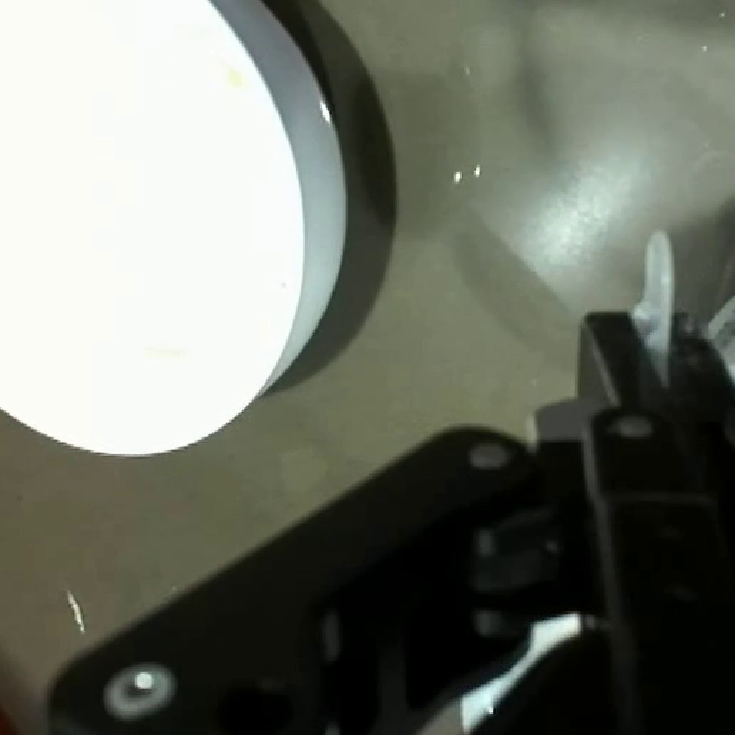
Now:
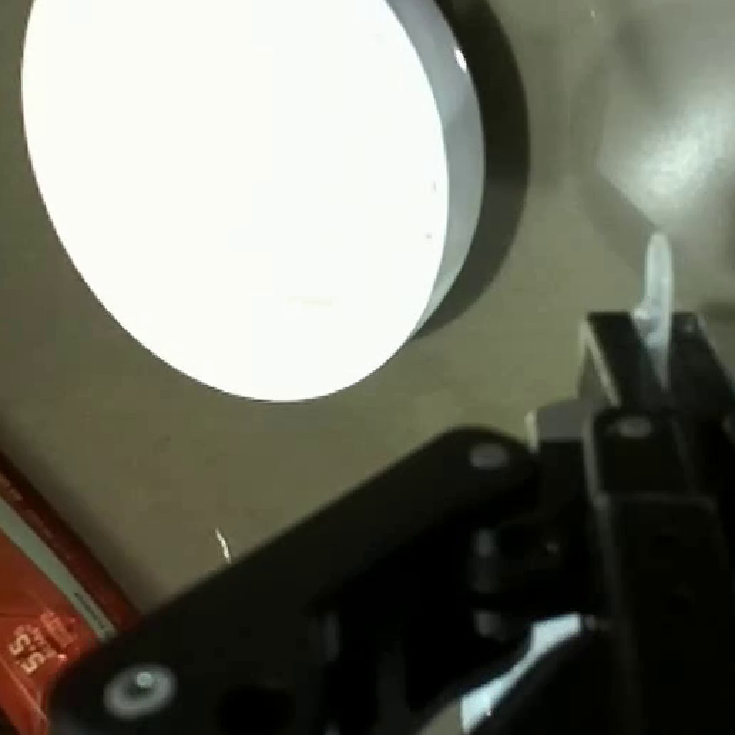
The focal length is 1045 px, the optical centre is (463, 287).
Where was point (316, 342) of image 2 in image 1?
[170, 396]
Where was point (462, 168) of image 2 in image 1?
[321, 213]
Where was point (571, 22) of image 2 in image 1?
[441, 74]
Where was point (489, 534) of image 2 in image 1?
on the gripper
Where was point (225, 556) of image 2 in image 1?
[79, 622]
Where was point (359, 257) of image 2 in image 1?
[216, 307]
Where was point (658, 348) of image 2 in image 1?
on the gripper
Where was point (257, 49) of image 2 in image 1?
[112, 89]
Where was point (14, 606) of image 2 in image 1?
out of view
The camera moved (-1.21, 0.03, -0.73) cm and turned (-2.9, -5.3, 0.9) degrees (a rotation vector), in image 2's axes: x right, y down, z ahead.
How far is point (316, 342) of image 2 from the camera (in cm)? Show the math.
Same point in image 1: (170, 396)
Lens distortion: small
Without the rotation = (170, 396) rotated by (2.9, 5.3, -0.9) degrees = (274, 345)
Disparity in x = 274 - 316 = -42 px
Pixels from centre = 274 - 463 = -189 px
Depth = (focal length · move right - pixels from centre · move ahead) / disparity = (1045 · (-1.21) - (-189) · (-0.73)) / (-42) = (-1264.45 - 137.97) / (-42) = -1402.42 / (-42) = 33.4 cm
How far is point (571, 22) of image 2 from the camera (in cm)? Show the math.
Same point in image 1: (441, 74)
Lens distortion: small
Without the rotation = (441, 74) rotated by (2.9, 5.3, -0.9) degrees = (534, 17)
Disparity in x = 534 - 571 = -37 px
Pixels from centre = 534 - 463 = 71 px
Depth = (focal length · move right - pixels from centre · move ahead) / disparity = (1045 · (-1.21) - 71 · (-0.73)) / (-37) = (-1264.45 - (-51.83)) / (-37) = -1212.62 / (-37) = 32.8 cm
